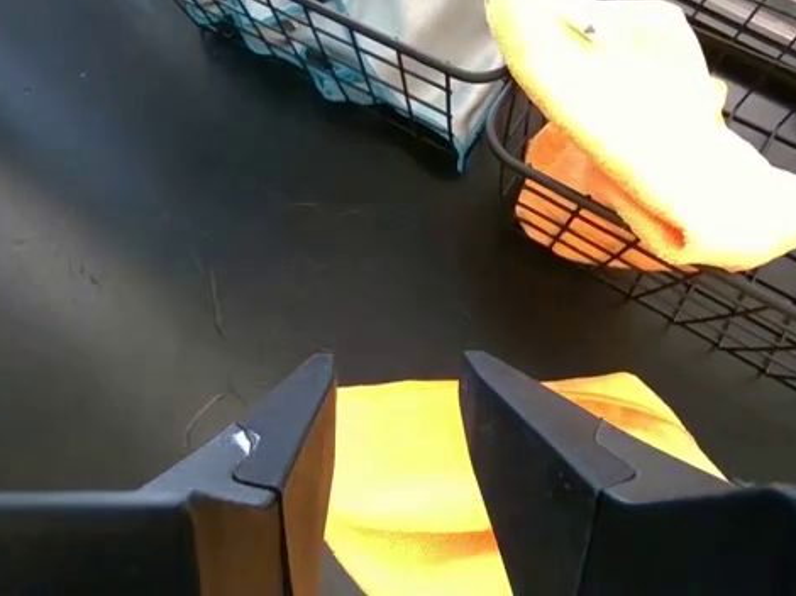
Query: In this image, is the cloth seen at 409,537 less than 10 centimetres from the tips of the fingers? (Y/N)
Result: N
Query: In gripper-forward terms, how far away is the towel seen at 722,212 from the tips (centimeters)?
Result: 10.5 centimetres
Query: Is the towel seen at 722,212 further left than the gripper is? (Y/N)
Result: N
